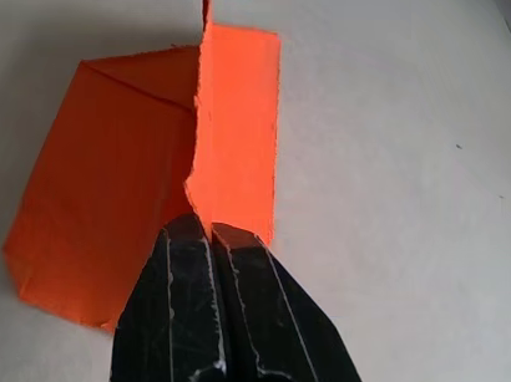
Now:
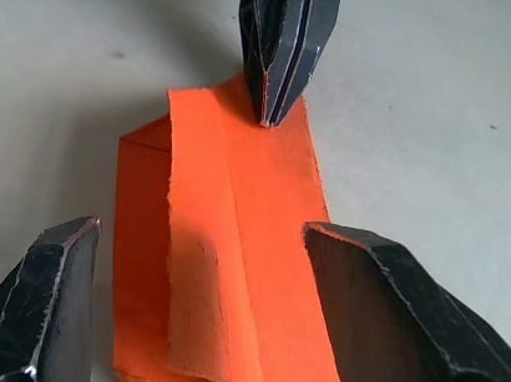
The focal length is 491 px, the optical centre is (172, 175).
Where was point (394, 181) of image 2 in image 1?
[351, 168]
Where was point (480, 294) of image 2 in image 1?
[416, 288]
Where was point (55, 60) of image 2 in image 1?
out of view
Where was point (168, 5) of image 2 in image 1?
out of view
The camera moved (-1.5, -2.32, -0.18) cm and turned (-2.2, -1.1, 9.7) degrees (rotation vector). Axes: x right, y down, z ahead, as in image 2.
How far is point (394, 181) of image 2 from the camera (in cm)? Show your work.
In image 1: (351, 168)
Lens distortion: small
With the camera's turn undone = (351, 168) rotated by (2.2, 1.1, -9.7) degrees = (357, 118)
Disparity in y = 118 - 181 = -63 px
Pixels from centre = 118 - 175 = -57 px
Depth = (focal length × move down - pixels from centre × move ahead) / disparity = (491 × (-2.32) - (-57) × (-0.18)) / (-63) = (-1139.12 - 10.26) / (-63) = -1149.38 / (-63) = 18.2 cm
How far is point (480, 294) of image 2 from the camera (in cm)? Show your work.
In image 1: (416, 288)
Lens distortion: small
With the camera's turn undone = (416, 288) rotated by (2.2, 1.1, -9.7) degrees = (440, 226)
Disparity in y = 226 - 294 = -68 px
Pixels from centre = 226 - 175 = 51 px
Depth = (focal length × move down - pixels from centre × move ahead) / disparity = (491 × (-2.32) - 51 × (-0.18)) / (-68) = (-1139.12 - (-9.18)) / (-68) = -1129.94 / (-68) = 16.6 cm
